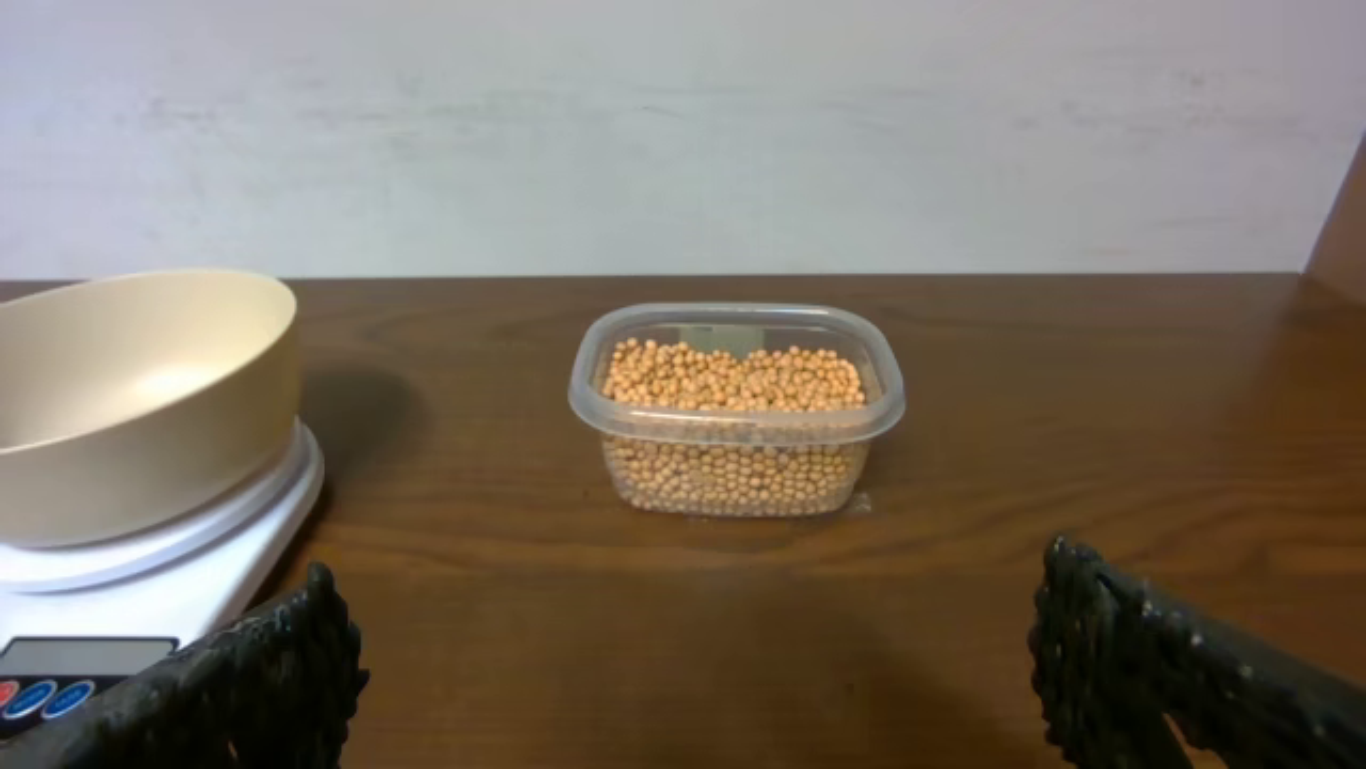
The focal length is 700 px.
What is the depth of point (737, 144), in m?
0.564
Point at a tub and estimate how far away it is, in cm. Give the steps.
Position in the image: (735, 415)
Edge pixels: (575, 410), (903, 410)
Apparent size = 903 - 575 = 328 px
Physical size: about 15.0 cm
Distance from the camera = focal length * physical size / apparent size = 700 * 15.0 / 328 = 32.0 cm
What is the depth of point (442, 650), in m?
0.288
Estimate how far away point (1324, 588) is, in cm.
31.1
